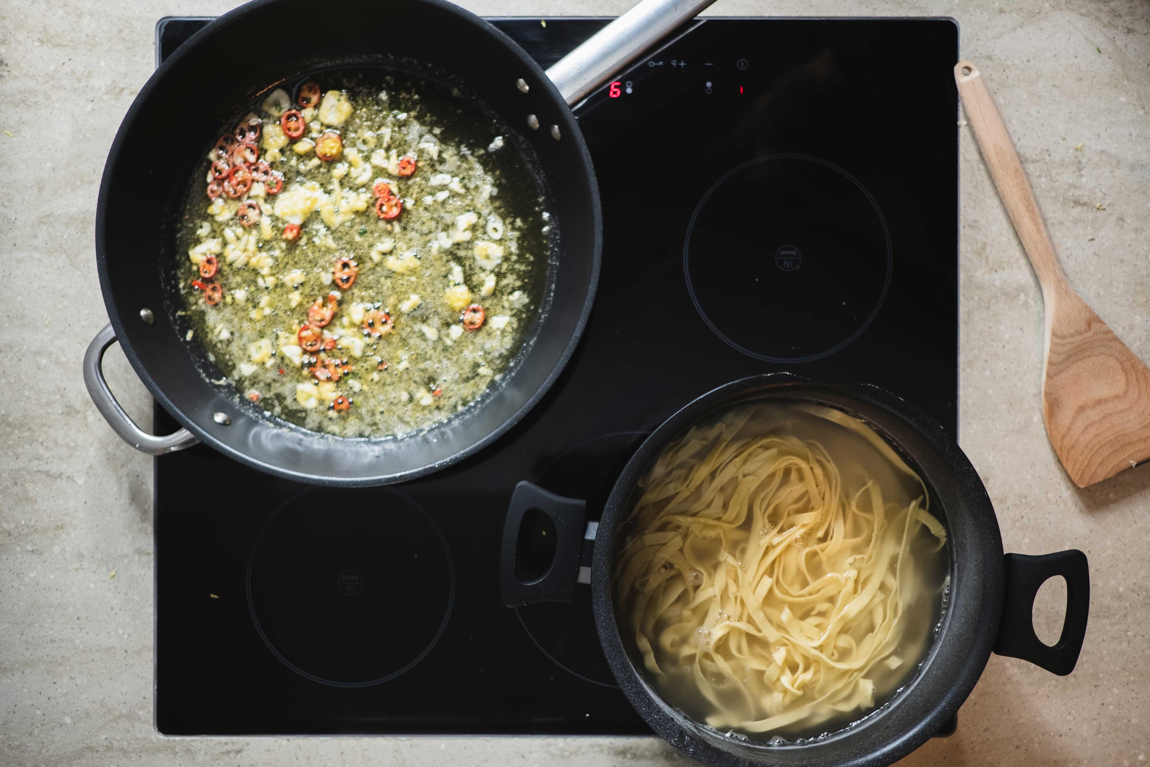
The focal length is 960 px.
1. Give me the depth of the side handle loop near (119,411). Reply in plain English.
The depth is 637 millimetres.
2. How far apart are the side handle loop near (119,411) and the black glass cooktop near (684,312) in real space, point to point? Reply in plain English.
Best guess: 389 millimetres.
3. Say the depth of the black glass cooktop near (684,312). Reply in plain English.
Around 677 millimetres.
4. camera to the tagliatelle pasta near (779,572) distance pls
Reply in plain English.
About 620 millimetres from the camera.
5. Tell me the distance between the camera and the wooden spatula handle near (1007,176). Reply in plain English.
It's roughly 699 millimetres from the lens.
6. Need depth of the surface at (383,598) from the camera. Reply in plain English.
It's 684 millimetres away.
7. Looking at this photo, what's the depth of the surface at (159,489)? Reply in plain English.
That's 683 millimetres.
